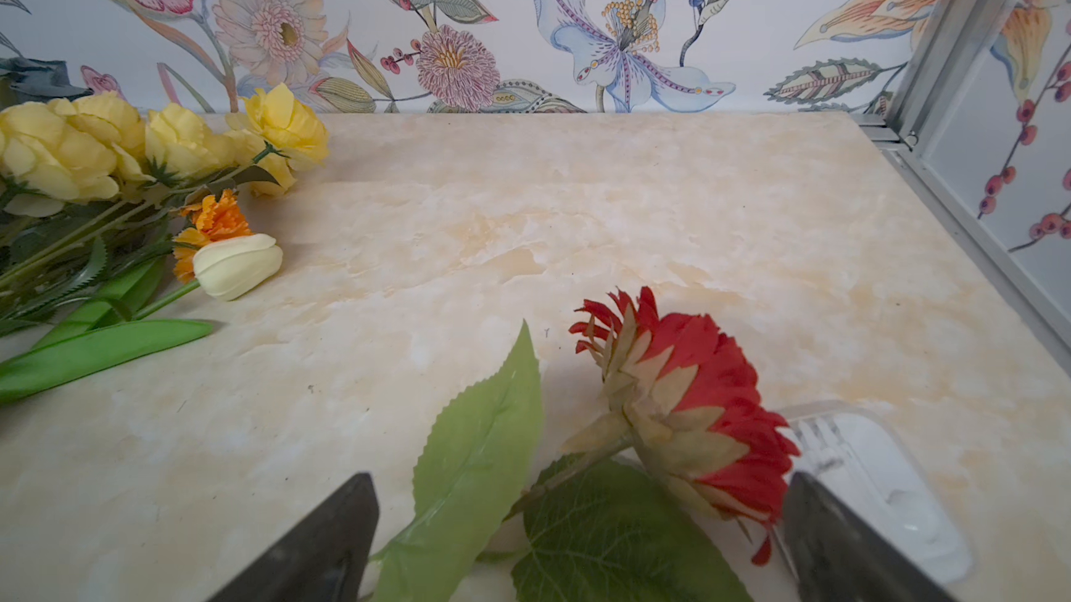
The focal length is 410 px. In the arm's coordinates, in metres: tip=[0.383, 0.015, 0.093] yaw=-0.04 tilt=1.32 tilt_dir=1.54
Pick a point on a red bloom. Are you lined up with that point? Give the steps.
Red bloom: pixel (676, 371)
Spot straight below the gripper: (586, 582)
Gap right in the image ≈ 0.031 m
Gap up in the image ≈ 0.044 m
Image right, in the arm's axes = (cos(yaw), sin(yaw)) = (cos(-0.04), sin(-0.04)) = (0.999, -0.040)
Image up, in the arm's axes = (-sin(yaw), cos(yaw)) = (0.040, 0.999)
Move = gap right · image right + gap up · image up = 0.031 · (0.999, -0.040) + 0.044 · (0.040, 0.999) = (0.033, 0.043) m
Goal = tip + move = (0.383, 0.015) + (0.033, 0.043) = (0.416, 0.058) m
Length of the move = √(0.033² + 0.043²) = 0.054 m
Lined up (within 0.02 m)? 0.054 ≥ 0.02, so no
